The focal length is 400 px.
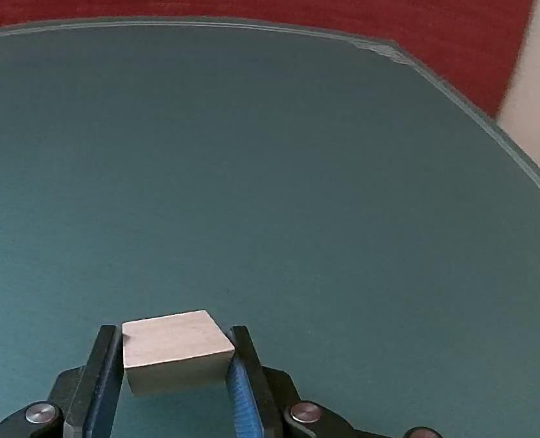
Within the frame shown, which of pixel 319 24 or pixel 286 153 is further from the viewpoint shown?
pixel 319 24

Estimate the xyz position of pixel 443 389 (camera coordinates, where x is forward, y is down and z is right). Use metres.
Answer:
(0.152, 0.071, 0.078)

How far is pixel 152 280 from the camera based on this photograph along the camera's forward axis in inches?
6.41

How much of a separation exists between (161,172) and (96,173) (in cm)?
3.7

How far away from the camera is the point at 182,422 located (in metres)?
0.121

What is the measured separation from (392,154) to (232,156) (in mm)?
123

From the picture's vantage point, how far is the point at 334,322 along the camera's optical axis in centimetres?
16.7

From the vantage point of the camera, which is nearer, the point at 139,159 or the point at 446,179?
the point at 139,159

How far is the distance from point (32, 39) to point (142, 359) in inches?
16.67

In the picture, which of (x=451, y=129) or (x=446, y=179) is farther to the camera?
(x=451, y=129)

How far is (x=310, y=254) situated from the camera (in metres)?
0.193

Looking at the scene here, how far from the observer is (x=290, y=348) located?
153 millimetres

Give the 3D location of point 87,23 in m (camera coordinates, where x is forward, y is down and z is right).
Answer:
(0.400, -0.235, -0.204)

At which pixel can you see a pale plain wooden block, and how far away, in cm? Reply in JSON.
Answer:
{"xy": [177, 352], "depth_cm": 9.5}

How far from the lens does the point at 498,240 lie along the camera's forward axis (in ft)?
0.787

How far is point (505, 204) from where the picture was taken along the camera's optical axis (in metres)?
0.276

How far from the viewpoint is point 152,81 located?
1.000 ft

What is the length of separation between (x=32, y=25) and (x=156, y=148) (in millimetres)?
320
